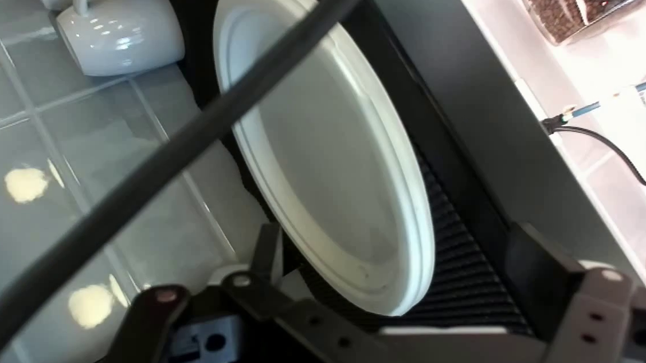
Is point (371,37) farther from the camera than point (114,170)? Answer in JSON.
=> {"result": false}
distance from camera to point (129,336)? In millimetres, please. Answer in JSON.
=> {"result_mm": 92}
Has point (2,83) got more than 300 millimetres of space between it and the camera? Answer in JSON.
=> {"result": true}
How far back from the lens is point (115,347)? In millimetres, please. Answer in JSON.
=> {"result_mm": 89}
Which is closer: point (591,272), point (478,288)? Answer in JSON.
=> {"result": "point (591,272)"}
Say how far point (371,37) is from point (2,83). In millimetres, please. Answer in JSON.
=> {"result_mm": 436}
